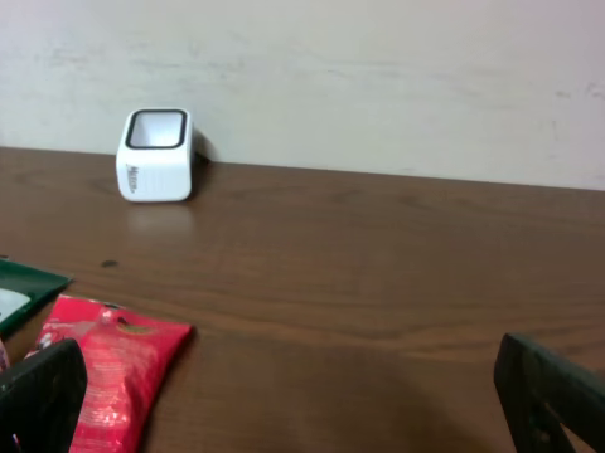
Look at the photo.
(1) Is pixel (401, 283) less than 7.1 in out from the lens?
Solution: no
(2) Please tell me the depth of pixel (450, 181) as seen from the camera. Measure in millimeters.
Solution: 594 mm
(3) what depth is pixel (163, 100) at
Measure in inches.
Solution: 23.0 in
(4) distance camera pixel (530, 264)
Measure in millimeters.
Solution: 426 mm
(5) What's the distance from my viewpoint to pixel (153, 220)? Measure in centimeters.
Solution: 46.6 cm
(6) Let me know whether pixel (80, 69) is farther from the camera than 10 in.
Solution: yes
